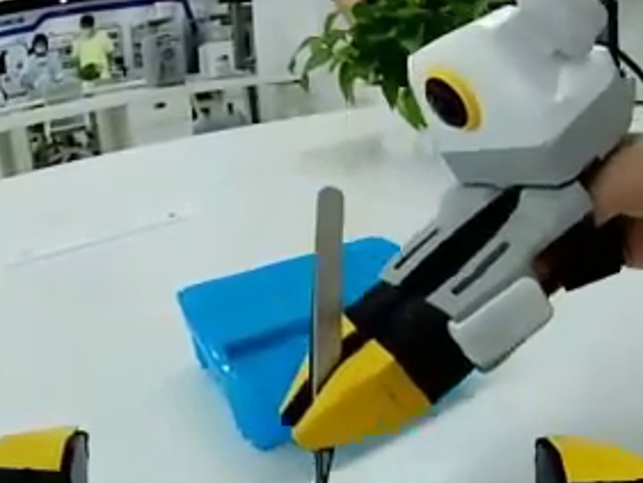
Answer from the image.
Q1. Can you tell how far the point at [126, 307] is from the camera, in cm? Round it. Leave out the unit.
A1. 40

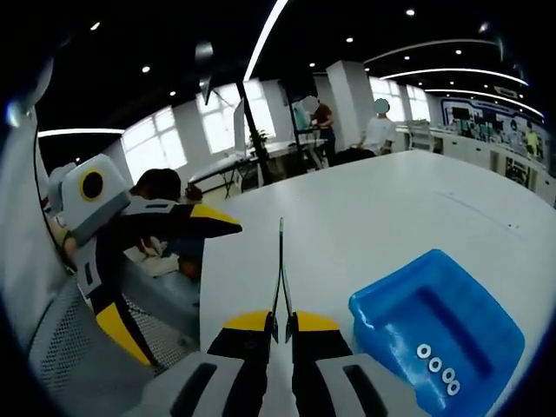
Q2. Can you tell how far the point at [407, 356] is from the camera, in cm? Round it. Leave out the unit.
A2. 10

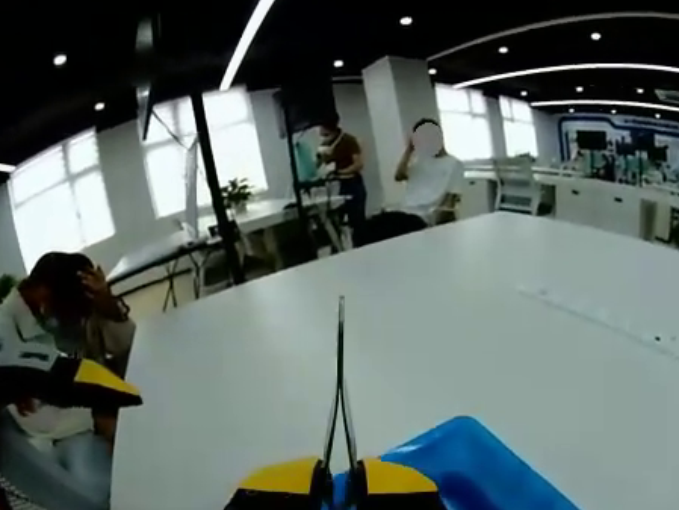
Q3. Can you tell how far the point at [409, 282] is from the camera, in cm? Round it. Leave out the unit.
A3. 53

